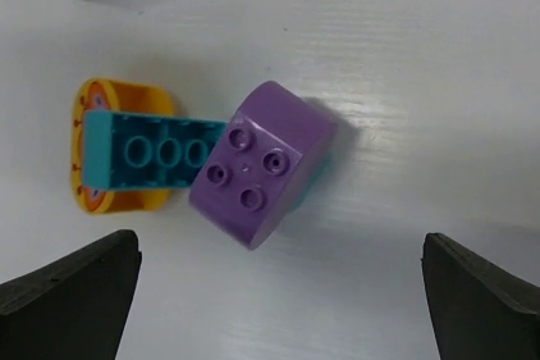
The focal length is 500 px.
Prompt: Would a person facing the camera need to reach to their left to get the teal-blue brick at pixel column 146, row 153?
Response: no

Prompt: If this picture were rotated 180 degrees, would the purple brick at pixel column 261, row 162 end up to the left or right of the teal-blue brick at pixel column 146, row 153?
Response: left

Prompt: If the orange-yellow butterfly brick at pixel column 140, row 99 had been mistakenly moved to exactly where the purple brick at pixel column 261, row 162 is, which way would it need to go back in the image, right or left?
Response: left

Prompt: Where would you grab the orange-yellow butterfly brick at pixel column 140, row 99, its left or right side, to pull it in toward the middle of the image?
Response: right

